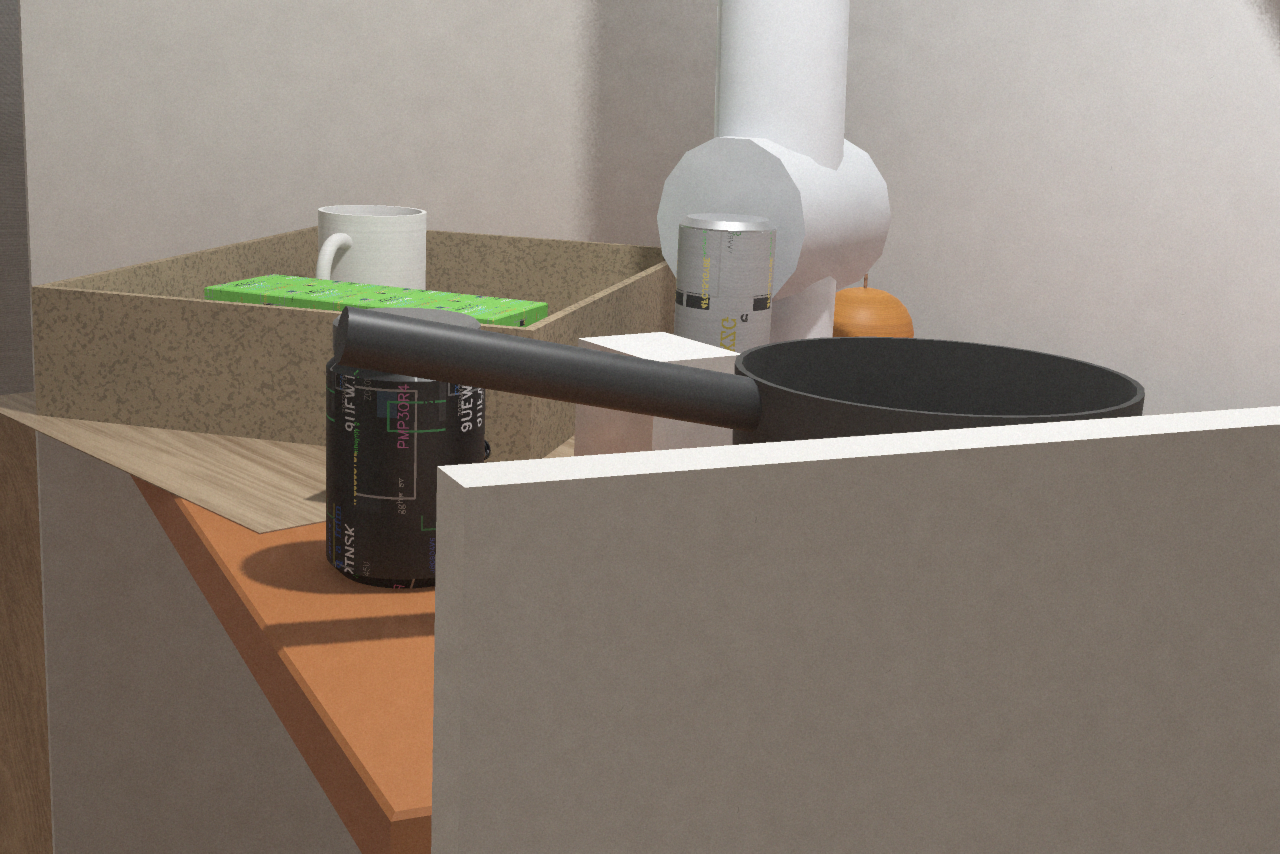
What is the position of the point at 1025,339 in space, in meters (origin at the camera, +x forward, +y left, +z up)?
(1.325, -0.311, 0.071)

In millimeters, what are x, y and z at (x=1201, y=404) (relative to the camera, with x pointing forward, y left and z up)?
(1154, -394, 16)

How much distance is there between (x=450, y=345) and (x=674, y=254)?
373 mm

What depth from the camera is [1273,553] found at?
492mm

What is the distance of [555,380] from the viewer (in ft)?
2.06

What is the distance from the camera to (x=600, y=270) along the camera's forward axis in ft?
4.13

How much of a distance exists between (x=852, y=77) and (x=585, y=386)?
3.205 ft

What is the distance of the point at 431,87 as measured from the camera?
1414 mm

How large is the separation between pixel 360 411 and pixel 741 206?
34.3cm

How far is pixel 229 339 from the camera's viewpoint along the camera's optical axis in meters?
0.91

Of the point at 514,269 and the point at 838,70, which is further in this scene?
the point at 514,269

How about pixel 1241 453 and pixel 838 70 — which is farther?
pixel 838 70

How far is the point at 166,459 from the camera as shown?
86.7 cm

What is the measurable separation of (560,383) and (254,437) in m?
0.34

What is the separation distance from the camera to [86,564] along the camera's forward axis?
1380mm

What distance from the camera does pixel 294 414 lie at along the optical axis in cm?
90.9

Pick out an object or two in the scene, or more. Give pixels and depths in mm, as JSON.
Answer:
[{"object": "jar", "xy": [393, 463], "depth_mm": 664}]

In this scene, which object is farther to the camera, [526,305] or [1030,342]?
[1030,342]
